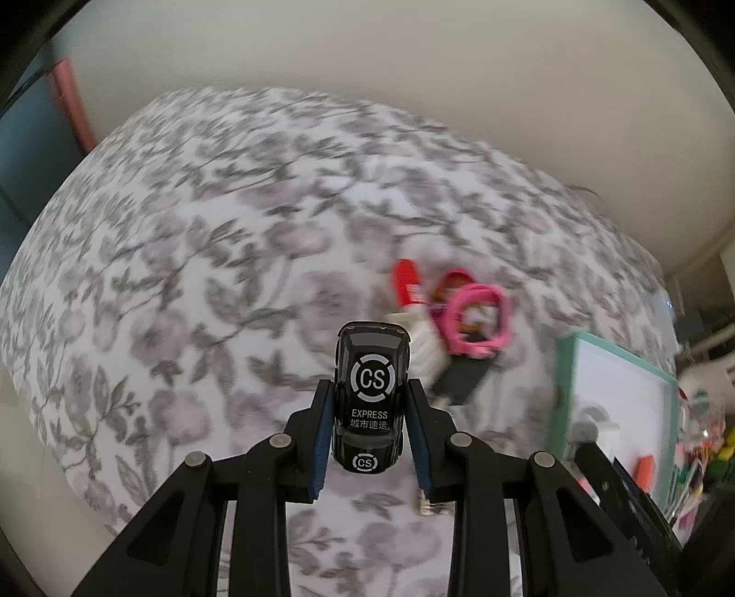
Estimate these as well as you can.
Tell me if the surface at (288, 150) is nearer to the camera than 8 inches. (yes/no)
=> No
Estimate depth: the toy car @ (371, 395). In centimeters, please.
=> 10.8
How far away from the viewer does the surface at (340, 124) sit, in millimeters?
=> 341
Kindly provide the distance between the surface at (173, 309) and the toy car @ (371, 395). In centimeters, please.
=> 21.3
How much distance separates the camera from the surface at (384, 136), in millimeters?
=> 338
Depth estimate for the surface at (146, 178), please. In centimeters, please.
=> 27.8
